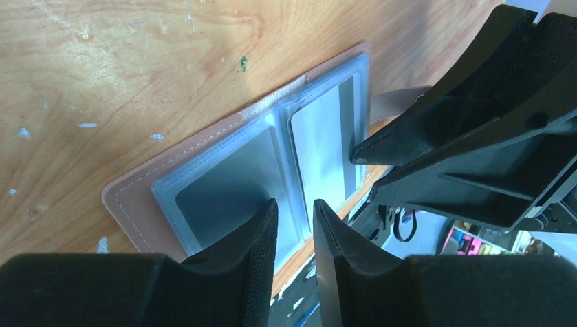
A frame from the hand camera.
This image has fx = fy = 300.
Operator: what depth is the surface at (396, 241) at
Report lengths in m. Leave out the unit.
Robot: 0.398
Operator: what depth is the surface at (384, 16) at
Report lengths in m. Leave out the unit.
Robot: 0.187
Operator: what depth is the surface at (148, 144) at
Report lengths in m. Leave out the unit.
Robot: 0.102
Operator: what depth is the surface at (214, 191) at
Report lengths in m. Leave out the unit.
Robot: 0.121
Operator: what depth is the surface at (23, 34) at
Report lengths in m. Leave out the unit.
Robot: 0.071
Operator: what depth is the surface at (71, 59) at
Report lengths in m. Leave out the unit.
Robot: 0.079
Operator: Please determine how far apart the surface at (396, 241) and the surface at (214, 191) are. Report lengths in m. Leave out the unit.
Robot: 0.342
